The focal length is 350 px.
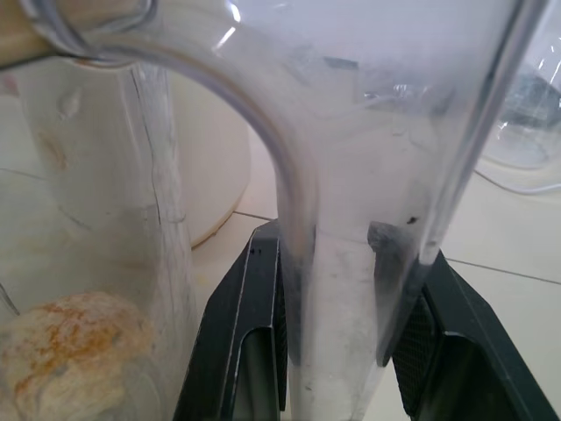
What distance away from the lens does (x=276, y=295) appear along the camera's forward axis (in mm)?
65

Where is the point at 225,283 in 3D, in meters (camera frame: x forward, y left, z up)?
(0.067, 0.010, -0.014)

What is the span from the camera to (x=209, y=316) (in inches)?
2.43

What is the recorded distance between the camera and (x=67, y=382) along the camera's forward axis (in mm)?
92

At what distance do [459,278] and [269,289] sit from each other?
39mm

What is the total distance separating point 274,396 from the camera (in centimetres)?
6.7

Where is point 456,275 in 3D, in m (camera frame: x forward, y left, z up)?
(0.071, -0.037, -0.014)

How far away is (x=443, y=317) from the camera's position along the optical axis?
61 millimetres

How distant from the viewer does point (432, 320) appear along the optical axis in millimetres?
62

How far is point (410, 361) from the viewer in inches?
2.69

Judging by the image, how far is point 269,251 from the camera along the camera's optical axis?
0.073 metres

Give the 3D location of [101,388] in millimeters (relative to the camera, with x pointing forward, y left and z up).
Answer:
(96, 50, -50)

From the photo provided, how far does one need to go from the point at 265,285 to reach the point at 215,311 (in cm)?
1.1

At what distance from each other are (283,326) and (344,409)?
3.6cm

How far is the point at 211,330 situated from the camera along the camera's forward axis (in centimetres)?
6.0
